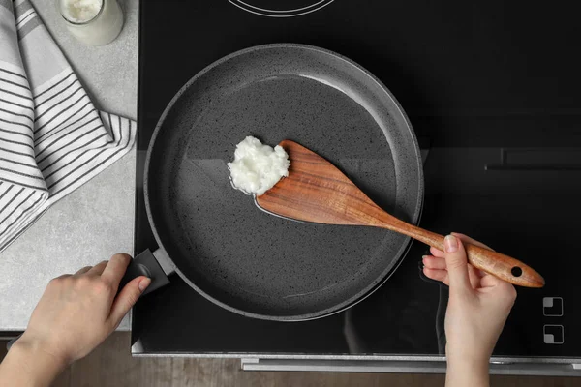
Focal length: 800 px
In the comparison between pixel <476, 69> and the spatula wooden handle at pixel <478, 256>, the closer to the camera is the spatula wooden handle at pixel <478, 256>.
A straight line from the frying pan at pixel <261, 239> to the wooden spatula at pixel <356, 208> would be 106 millimeters long.
The estimated distance from the spatula wooden handle at pixel <478, 256> to the pan rim at pixel <352, 298> is 130 millimeters.
The pan rim lies at roughly 799 millimeters from the camera.
